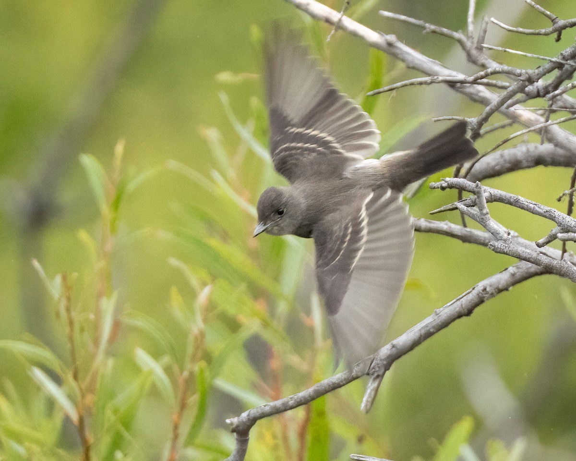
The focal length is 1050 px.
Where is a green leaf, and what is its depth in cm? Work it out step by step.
Position in the image: (200, 403)
Edges: (193, 443), (204, 362)
Size in the image = sqrt((204 - 193)**2 + (443 - 362)**2) = 82 px
True size ~ 4.6 cm
Depth = focal length * true size / size in the image = 1050 * 4.6 / 82 = 58.9 cm
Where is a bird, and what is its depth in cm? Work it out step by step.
Position in the image: (343, 193)
Edges: (294, 32), (378, 348)
Size in the image = sqrt((378 - 294)**2 + (348 - 32)**2) = 327 px
True size ~ 22.8 cm
Depth = focal length * true size / size in the image = 1050 * 22.8 / 327 = 73.2 cm
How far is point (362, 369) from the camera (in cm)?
54.0
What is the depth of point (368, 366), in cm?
54.4
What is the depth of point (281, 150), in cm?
79.1
